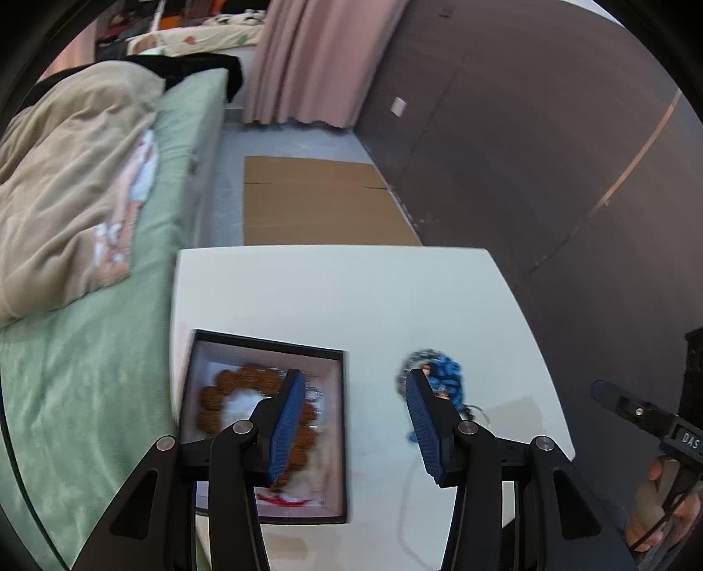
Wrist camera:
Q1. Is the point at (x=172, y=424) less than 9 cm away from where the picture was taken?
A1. No.

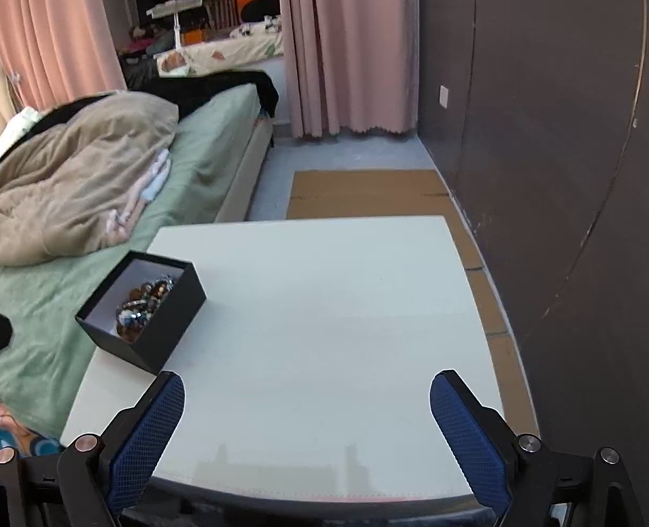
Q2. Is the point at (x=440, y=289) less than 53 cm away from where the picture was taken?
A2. Yes.

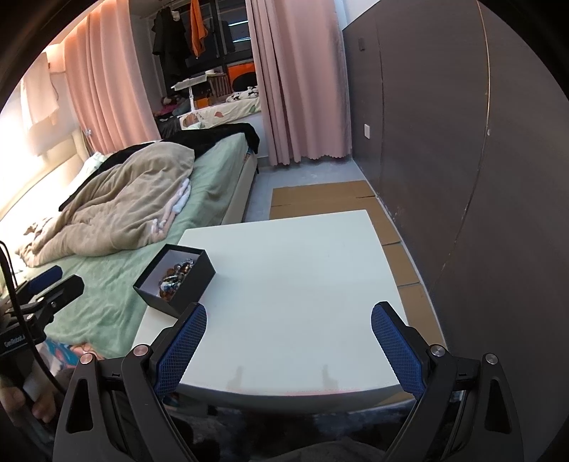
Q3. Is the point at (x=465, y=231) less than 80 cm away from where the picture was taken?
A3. Yes.

